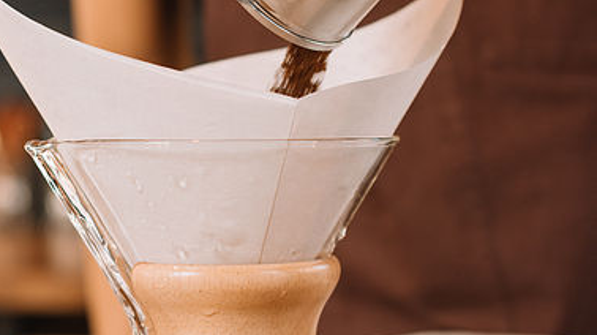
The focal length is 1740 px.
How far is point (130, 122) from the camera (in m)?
0.67
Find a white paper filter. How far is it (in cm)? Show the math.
Position in the image: (221, 112)
Endpoints: (56, 131), (397, 122)
Apparent size = √((397 - 56)² + (131 - 122)²) = 341 px
True size ≈ 13.2 cm
Depth = focal length × true size / apparent size = 1740 × 13.2 / 341 = 67.4 cm
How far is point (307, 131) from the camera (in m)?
0.66
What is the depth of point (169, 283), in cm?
66.4
